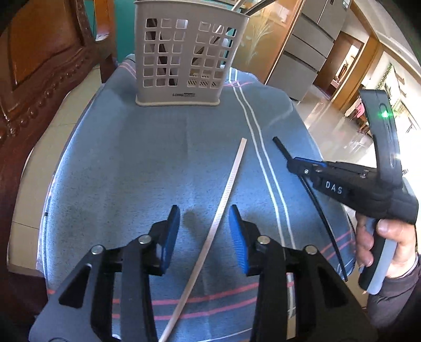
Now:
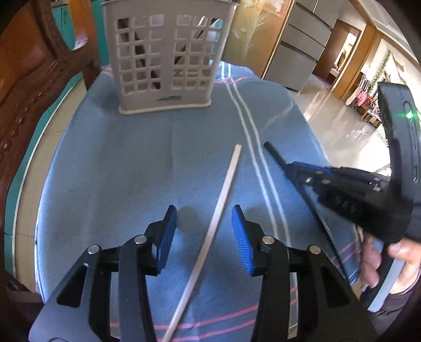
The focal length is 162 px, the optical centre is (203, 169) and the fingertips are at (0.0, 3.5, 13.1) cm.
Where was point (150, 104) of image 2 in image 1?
[165, 98]
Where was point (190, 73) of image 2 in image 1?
[203, 74]
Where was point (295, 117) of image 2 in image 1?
[295, 120]
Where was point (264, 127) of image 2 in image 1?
[266, 126]
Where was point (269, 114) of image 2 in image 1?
[271, 115]
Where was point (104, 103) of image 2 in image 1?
[123, 93]
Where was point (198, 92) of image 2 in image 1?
[210, 91]
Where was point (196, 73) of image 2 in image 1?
[208, 75]
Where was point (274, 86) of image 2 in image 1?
[277, 91]
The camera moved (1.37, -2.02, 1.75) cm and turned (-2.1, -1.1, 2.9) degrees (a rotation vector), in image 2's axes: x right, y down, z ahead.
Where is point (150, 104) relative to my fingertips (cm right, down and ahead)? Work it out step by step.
Same point in image 1: (165, 98)
Lens distortion: too large to triangulate
Depth by eye ≈ 18.2 cm
Right of the camera ≈ -6.7 cm
Down from the camera ≈ -8.2 cm
From the fingertips = (right, down, depth) − fingertips = (-6.7, -8.2, 18.2) − (0.0, 3.5, 13.1) = (-6.7, -11.7, 5.1) cm
Between the fingers? no
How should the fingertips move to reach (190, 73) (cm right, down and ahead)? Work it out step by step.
Same point in image 1: (203, 74)
Lens distortion: too large to triangulate
Depth by eye ≈ 16.1 cm
Right of the camera ≈ -1.5 cm
Down from the camera ≈ -11.1 cm
From the fingertips = (right, down, depth) − fingertips = (-1.5, -11.1, 16.1) − (0.0, 3.5, 13.1) = (-1.5, -14.6, 3.0) cm
Between the fingers? no
